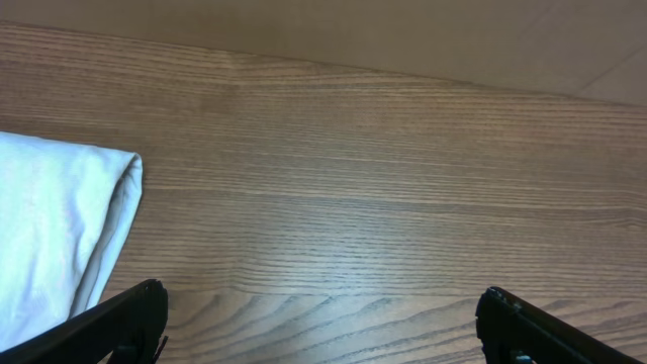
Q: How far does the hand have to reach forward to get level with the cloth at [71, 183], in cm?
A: 13.7 centimeters
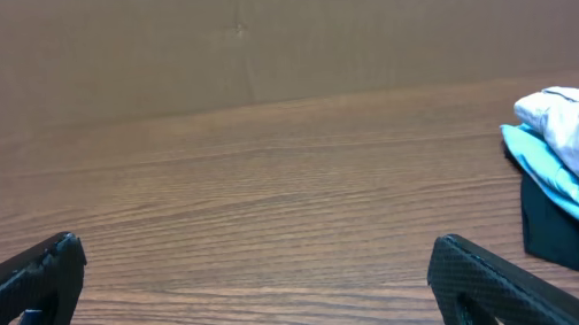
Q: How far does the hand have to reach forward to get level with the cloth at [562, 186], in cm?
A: 18.8 centimeters
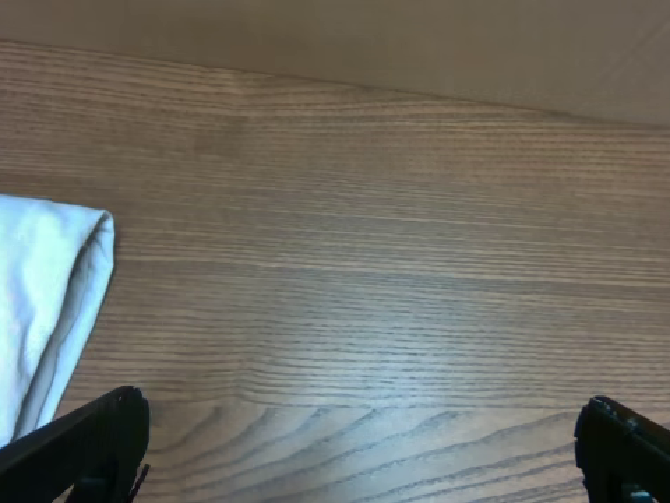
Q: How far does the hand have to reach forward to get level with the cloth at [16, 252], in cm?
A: 13.7 centimeters
